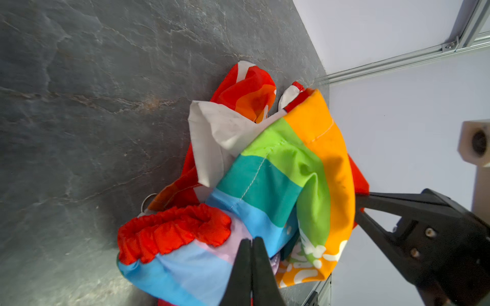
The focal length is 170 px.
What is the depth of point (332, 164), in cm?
12.4
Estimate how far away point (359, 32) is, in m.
0.55
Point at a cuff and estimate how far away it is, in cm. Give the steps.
Position in the image: (172, 232)
Opposite edges: (118, 245), (229, 218)
Apparent span = sqrt((229 - 118)^2 + (245 - 218)^2) = 114 px
Physical span: about 6.5 cm
Depth = focal length * physical span / apparent span = 170 * 6.5 / 114 = 9.7 cm
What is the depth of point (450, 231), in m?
0.13
